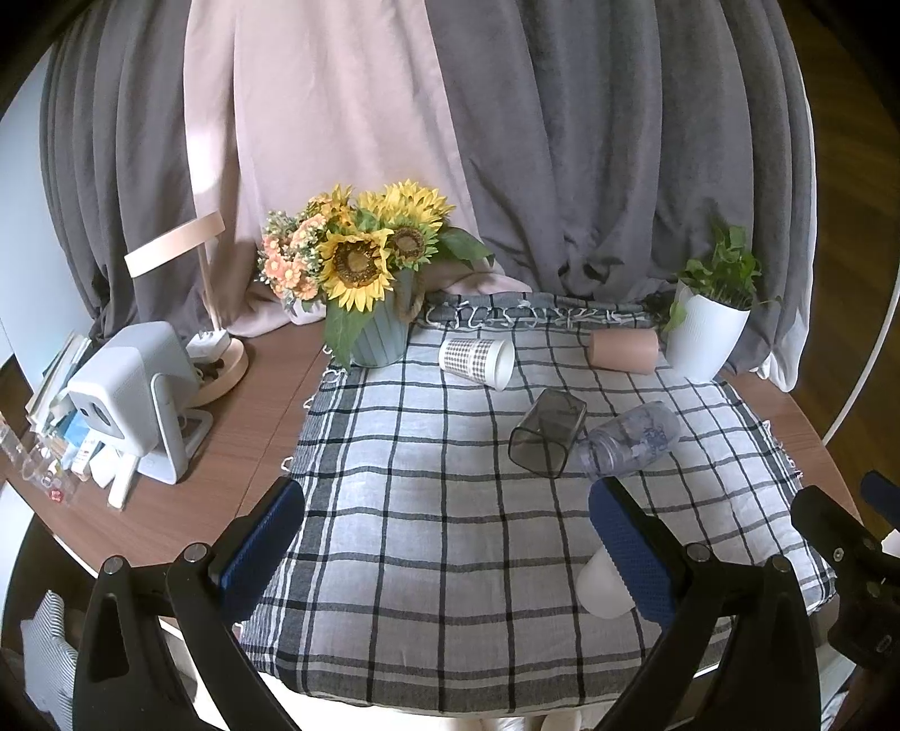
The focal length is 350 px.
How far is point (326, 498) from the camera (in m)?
0.349
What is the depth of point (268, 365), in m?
0.562
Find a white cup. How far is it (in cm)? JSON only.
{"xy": [482, 361], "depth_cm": 45.3}
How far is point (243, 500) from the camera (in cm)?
34.6
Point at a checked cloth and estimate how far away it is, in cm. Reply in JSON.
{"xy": [423, 585], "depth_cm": 27.6}
